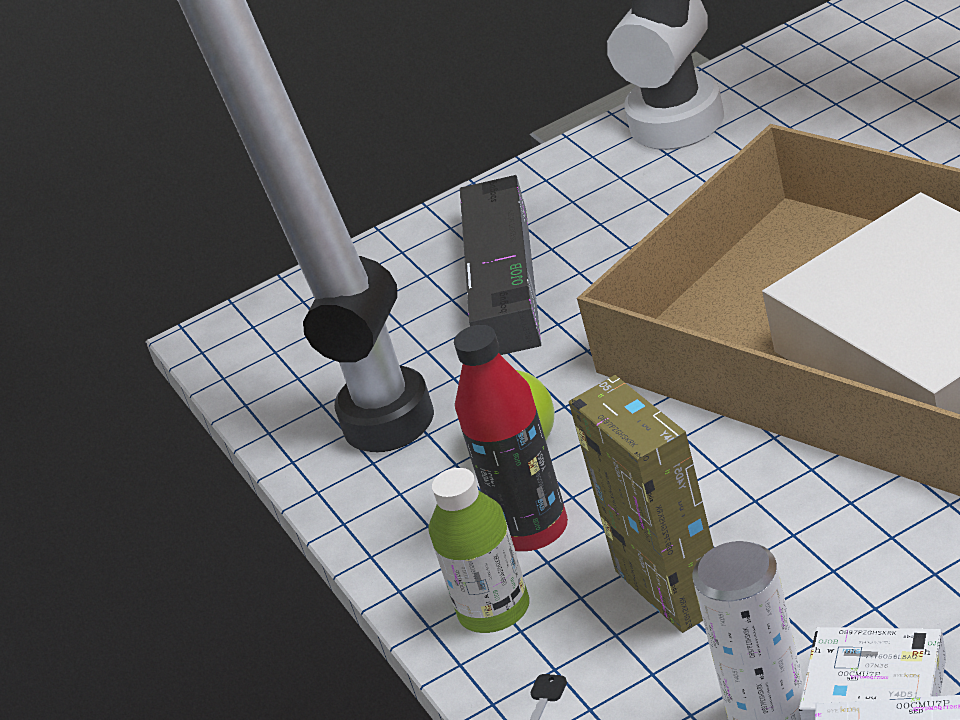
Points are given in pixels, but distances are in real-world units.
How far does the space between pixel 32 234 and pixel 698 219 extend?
8.079 ft

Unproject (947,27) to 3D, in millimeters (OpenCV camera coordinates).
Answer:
(430, -306, 2160)

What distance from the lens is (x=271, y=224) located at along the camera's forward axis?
157.79 inches

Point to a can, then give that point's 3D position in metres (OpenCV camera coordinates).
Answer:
(749, 632), at (0.167, 0.169, 1.459)

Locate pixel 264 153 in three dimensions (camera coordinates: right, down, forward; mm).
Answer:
(-157, -151, 1713)

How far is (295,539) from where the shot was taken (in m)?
1.828

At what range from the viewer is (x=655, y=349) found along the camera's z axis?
5.909 feet

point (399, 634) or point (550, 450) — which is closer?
point (399, 634)

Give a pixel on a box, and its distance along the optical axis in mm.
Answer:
(872, 665), 1515 mm

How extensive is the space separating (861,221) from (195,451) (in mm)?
1782

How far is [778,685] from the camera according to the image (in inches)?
58.66

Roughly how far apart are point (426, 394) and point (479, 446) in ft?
0.651

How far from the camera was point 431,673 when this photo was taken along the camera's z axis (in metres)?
1.646

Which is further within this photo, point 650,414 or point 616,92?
point 616,92

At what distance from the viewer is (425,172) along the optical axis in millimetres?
4022

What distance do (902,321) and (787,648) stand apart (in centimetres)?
34.3

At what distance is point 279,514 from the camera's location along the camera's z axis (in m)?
1.842

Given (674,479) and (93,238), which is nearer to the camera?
(674,479)

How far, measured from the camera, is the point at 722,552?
1.473 m
